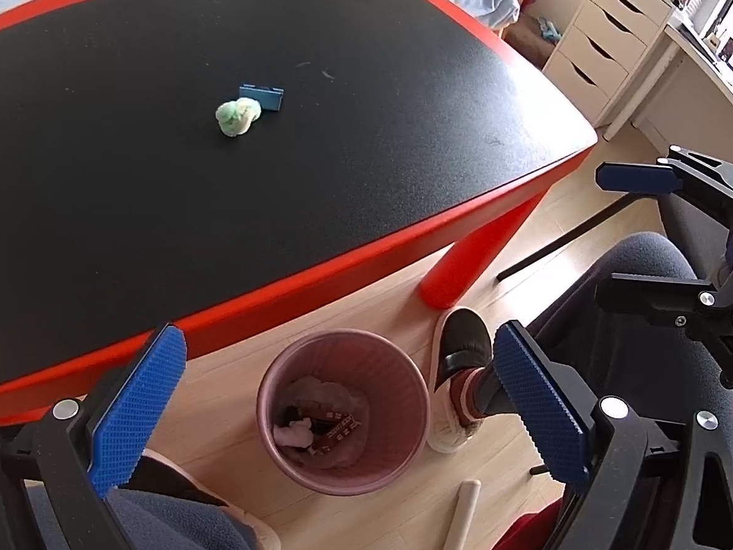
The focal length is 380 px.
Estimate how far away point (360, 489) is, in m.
0.351
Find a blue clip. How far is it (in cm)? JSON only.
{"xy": [271, 97], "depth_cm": 26.7}
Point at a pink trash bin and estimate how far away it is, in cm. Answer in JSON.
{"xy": [357, 359], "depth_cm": 51.2}
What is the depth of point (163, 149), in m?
0.233
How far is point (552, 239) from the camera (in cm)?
92.7
